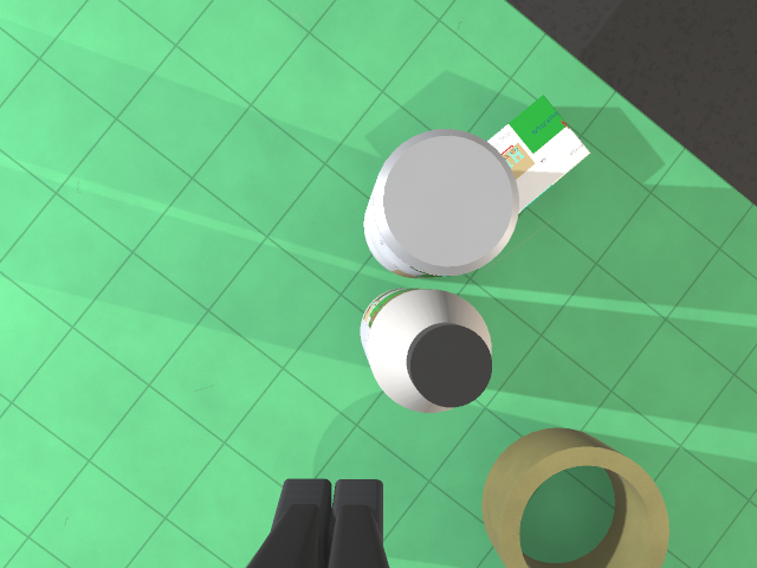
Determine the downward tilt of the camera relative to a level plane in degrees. approx. 87 degrees
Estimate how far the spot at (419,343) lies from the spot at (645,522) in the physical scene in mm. approx. 230 millimetres
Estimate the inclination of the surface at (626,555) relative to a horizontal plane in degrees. approx. 90 degrees
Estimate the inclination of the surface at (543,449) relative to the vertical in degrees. approx. 0 degrees
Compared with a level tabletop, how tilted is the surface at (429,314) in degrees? approx. 67 degrees
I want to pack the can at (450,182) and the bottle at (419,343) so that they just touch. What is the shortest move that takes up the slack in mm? approx. 6 millimetres
